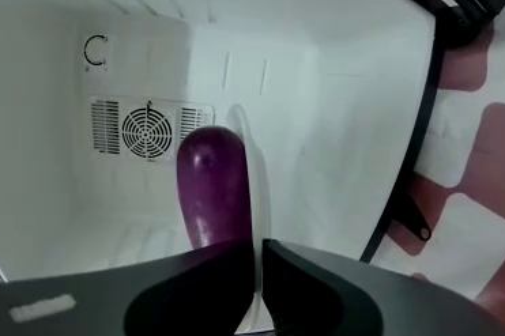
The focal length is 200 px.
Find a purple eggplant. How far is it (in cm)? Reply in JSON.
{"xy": [210, 184], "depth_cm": 11.3}
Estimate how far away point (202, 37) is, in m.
0.280
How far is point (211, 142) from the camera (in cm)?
11.5
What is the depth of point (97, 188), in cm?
31.1
